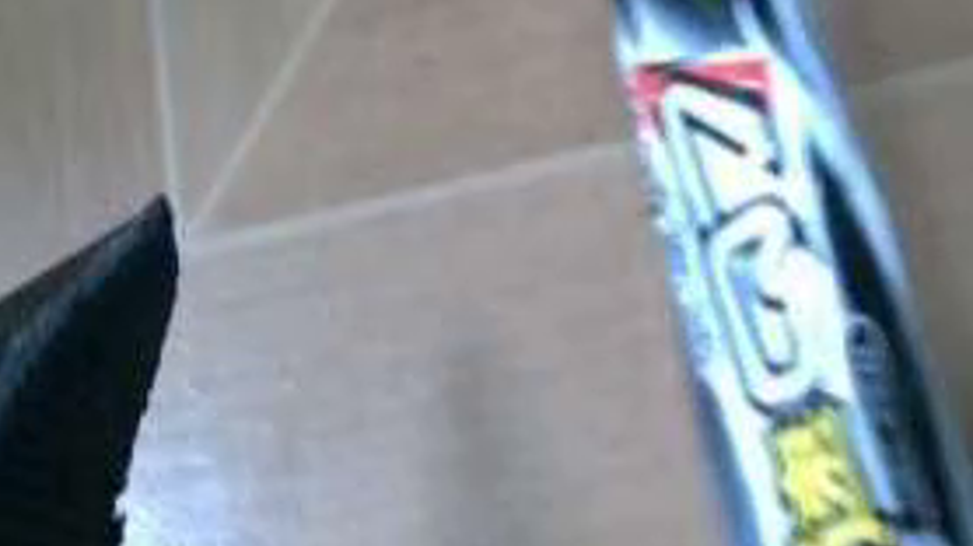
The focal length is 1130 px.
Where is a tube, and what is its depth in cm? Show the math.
Location: (813, 502)
Edges: (682, 329), (906, 259)
Size in pixels = sqrt((906 - 682)**2 + (329 - 259)**2) = 235 px
Actual size ~ 3.6 cm
Depth = focal length * actual size / size in pixels = 1130 * 3.6 / 235 = 17.3 cm
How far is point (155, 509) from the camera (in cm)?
19.8
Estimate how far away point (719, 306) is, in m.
0.177
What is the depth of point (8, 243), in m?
0.207
